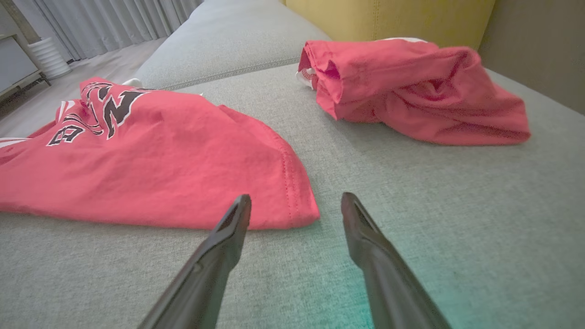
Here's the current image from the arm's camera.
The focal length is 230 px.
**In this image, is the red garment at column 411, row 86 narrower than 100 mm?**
Yes

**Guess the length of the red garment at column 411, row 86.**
The object referred to as the red garment at column 411, row 86 is roughly 20.2 cm long.

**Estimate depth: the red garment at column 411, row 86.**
The depth of the red garment at column 411, row 86 is 15.0 cm.

